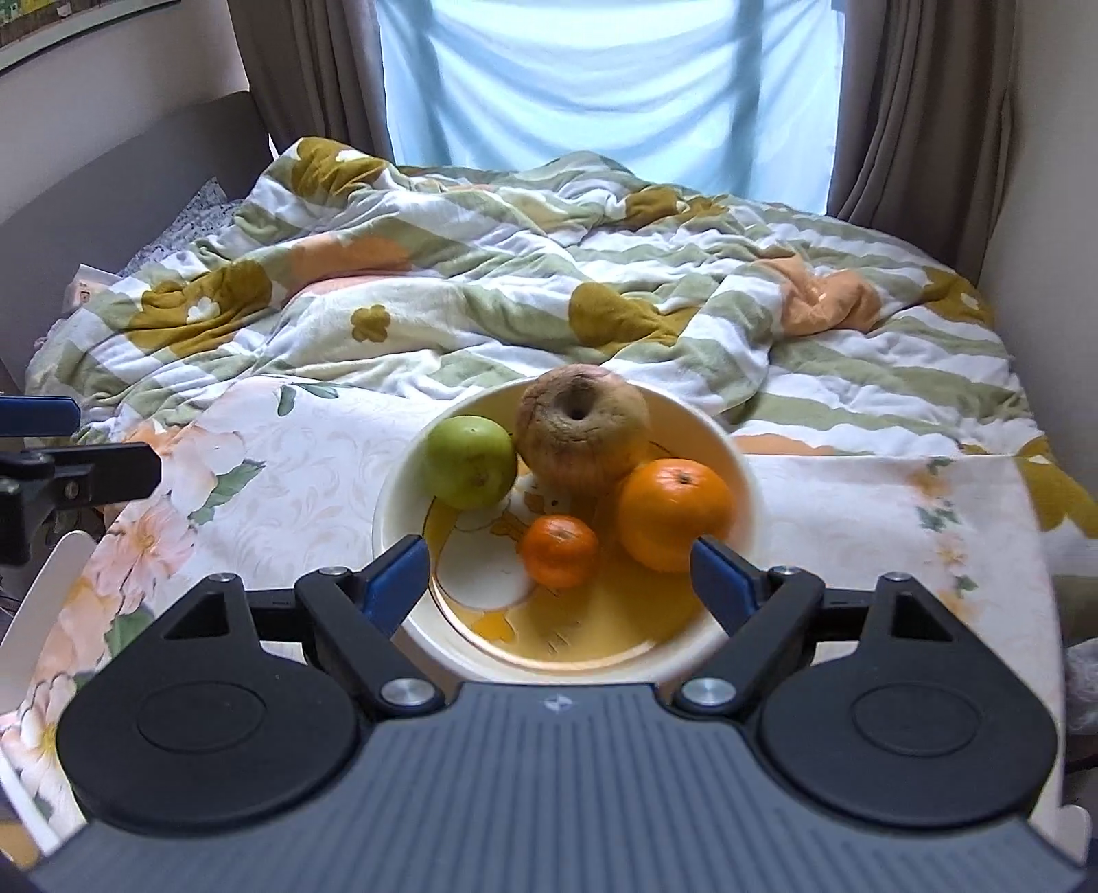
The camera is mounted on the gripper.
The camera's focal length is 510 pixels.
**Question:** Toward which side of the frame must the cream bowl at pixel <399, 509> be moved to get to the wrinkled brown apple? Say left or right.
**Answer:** right

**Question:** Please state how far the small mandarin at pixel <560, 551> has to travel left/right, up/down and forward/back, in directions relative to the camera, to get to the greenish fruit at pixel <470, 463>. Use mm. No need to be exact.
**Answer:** 46 to the left, 39 up, 27 forward

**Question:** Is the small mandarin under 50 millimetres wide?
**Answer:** yes

